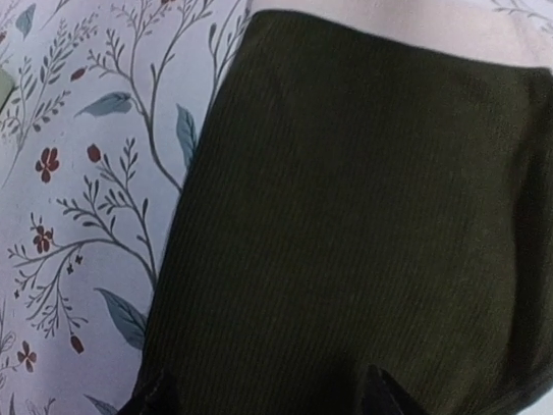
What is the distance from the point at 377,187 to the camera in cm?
11.1

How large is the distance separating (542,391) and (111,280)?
6.50 inches

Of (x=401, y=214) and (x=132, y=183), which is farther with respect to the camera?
(x=132, y=183)

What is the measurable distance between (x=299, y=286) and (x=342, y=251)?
0.058 feet

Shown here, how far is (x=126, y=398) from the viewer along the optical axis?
11.6 cm

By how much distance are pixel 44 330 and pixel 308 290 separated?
0.120m

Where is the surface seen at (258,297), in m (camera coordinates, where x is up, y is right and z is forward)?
(-0.029, -0.006, 0.109)

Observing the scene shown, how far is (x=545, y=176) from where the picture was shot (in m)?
0.096

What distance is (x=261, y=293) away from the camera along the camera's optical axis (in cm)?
11.0

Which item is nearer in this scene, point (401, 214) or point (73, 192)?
point (401, 214)

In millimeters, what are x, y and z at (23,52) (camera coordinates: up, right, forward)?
(96, -154, 159)

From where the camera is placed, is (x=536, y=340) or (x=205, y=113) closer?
(x=536, y=340)

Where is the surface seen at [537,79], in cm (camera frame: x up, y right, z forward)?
(5.0, 10.2, 10.3)

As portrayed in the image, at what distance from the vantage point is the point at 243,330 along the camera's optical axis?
10.8 cm

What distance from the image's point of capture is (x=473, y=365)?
9.7 centimetres

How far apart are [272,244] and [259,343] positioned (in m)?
0.033

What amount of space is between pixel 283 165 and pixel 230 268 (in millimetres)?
38

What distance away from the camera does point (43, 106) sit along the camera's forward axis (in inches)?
5.80

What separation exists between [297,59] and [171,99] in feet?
0.182

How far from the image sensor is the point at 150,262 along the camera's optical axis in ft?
0.410

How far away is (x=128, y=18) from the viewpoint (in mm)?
150
